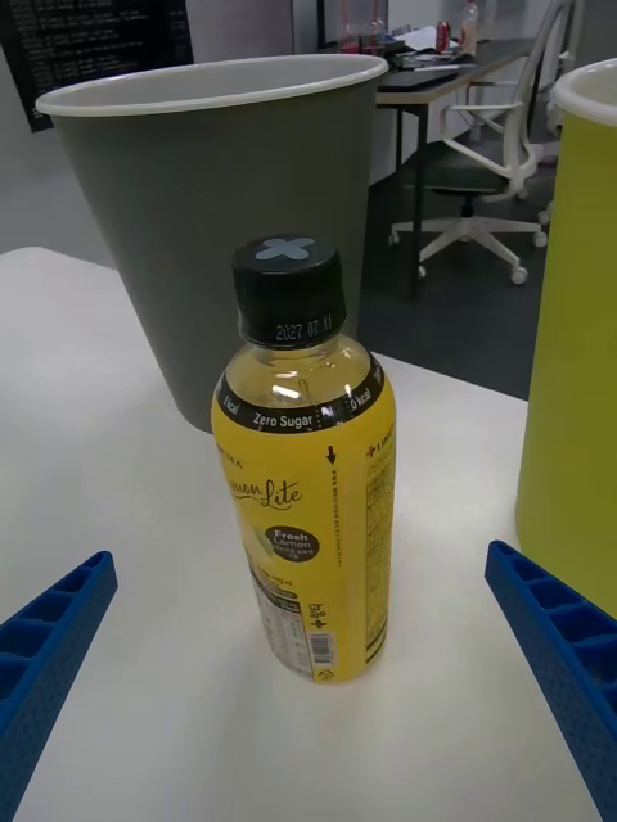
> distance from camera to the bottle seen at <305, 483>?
0.153 metres.
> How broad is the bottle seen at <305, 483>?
0.059 metres.
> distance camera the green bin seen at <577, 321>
0.187 metres.
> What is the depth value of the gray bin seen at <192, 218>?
0.267 metres.
